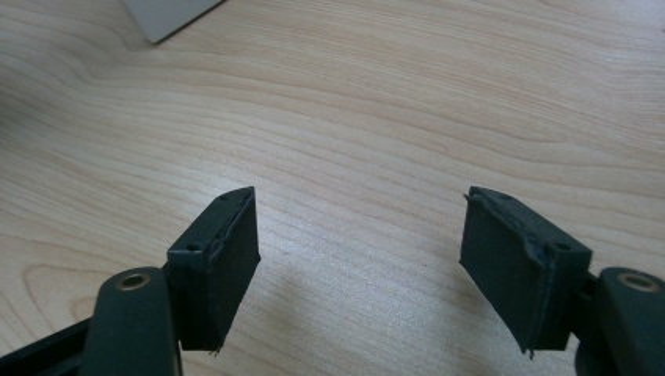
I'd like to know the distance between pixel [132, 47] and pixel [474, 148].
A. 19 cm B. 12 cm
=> A
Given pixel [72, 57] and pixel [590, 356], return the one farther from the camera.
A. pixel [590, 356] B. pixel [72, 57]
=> B
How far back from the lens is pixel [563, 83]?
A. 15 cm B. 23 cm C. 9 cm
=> A
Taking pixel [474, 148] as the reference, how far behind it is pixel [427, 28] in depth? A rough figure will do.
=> 4 cm
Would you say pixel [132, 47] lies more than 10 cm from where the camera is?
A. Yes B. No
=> A
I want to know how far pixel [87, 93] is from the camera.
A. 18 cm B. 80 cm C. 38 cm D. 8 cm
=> A
